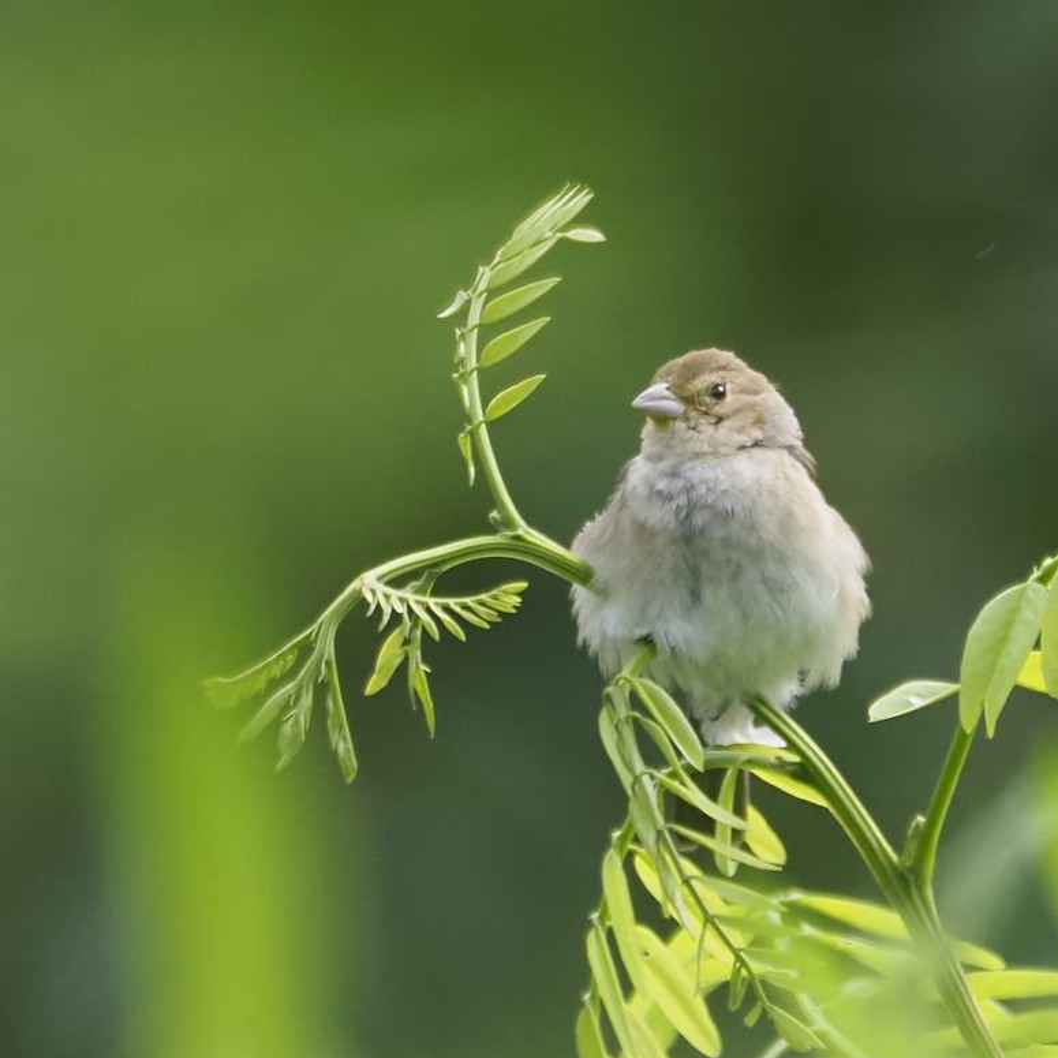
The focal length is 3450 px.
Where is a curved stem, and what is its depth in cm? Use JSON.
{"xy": [939, 810], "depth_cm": 77.9}
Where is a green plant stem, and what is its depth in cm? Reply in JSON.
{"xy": [474, 410], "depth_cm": 83.6}
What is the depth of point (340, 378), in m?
0.977
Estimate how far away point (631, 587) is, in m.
1.196
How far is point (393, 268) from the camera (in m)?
0.992
